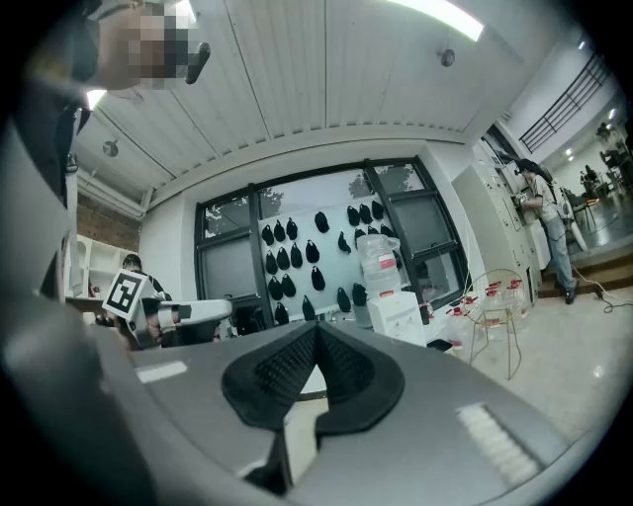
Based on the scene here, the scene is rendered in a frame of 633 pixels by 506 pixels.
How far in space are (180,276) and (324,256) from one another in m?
1.802

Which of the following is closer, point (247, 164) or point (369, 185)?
point (247, 164)

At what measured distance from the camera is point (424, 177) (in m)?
1.997

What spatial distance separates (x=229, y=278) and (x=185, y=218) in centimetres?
109.2

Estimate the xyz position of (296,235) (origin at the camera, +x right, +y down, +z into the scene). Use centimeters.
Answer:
(-26.9, -18.1, 183.2)

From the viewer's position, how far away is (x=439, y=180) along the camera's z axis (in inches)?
69.44

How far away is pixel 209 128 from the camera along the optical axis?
1227 mm

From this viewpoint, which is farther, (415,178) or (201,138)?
(415,178)

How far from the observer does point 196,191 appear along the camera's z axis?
68.57 inches

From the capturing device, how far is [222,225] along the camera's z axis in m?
1.931

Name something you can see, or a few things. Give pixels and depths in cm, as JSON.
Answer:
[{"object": "dispenser", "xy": [396, 314], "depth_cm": 94.3}]

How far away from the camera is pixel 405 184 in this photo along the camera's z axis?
2.013 meters

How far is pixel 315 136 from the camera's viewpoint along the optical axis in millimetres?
1701

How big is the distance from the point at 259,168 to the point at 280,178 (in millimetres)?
340

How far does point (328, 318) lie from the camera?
1.626 meters

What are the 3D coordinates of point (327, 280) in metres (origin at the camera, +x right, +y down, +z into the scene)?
(0.114, 0.347, 1.722)

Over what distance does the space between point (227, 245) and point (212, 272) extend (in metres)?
0.421

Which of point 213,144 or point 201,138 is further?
point 213,144
